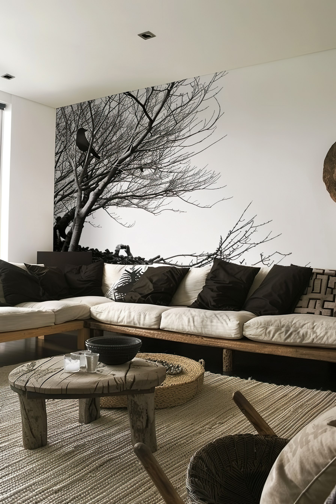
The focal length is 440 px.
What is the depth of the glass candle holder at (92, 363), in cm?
209.9
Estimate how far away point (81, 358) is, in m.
2.158
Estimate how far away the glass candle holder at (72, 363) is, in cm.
211.1
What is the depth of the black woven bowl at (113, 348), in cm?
219.1
